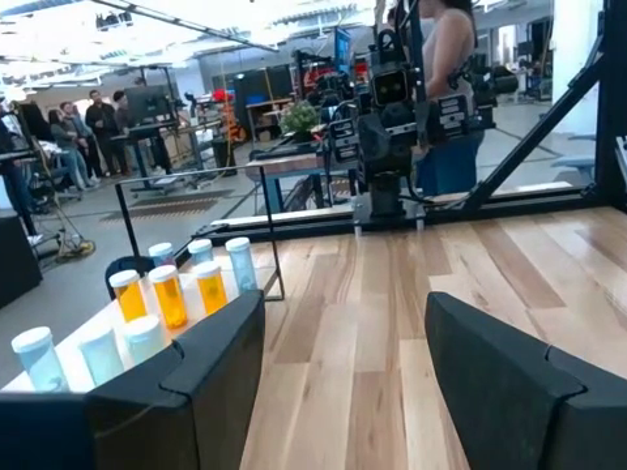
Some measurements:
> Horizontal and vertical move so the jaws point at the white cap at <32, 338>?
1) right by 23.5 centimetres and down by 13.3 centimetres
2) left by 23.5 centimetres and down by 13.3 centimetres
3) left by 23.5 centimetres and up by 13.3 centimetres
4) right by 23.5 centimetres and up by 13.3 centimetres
2)
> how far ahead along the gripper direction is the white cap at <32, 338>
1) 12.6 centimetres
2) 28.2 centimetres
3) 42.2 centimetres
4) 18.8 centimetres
4)
